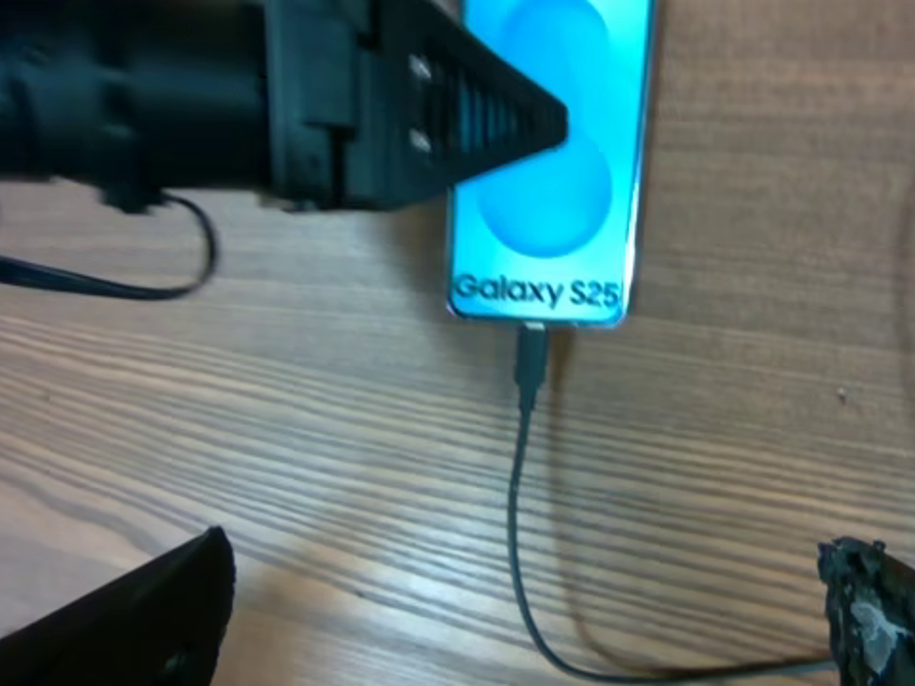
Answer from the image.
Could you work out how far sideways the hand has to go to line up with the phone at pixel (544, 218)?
right 0.004 m
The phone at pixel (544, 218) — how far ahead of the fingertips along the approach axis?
0.175 m
